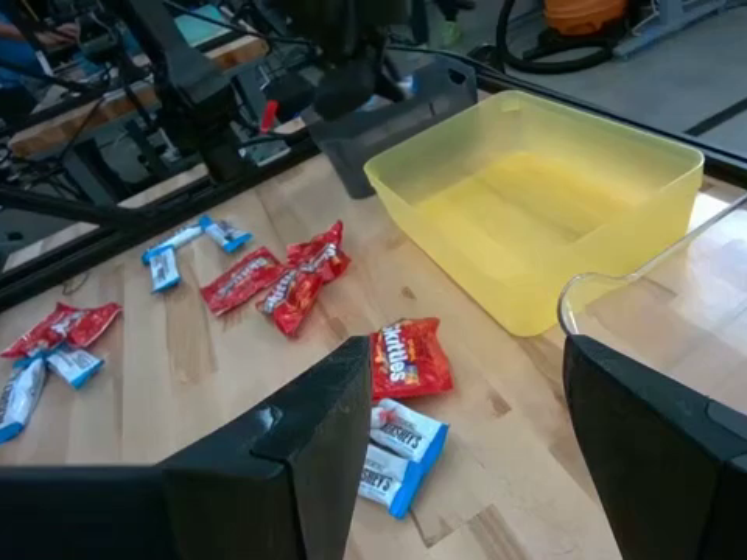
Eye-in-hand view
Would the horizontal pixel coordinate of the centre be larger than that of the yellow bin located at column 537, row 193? no
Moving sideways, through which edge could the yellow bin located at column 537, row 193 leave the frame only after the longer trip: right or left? left
